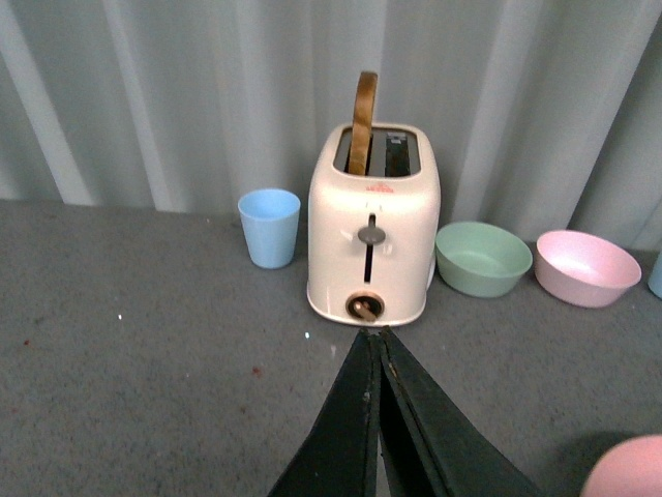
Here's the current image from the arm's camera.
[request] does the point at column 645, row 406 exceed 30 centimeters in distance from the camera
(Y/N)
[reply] Y
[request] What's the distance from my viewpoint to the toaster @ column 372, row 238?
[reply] 34.7 centimeters
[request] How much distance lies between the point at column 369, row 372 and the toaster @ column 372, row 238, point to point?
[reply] 27.1 centimeters
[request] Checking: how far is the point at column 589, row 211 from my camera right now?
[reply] 59.2 centimeters
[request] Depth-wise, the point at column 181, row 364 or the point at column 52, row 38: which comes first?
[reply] the point at column 181, row 364
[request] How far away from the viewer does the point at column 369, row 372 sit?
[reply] 8.0 centimeters
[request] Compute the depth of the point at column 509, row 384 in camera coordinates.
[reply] 39.9 centimeters
